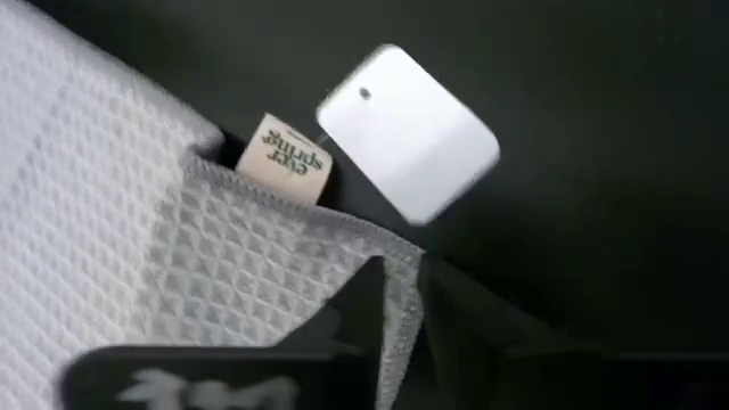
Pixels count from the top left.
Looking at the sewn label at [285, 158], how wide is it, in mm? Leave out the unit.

18

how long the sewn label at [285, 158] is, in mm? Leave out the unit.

26

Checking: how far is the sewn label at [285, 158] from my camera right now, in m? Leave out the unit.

0.111

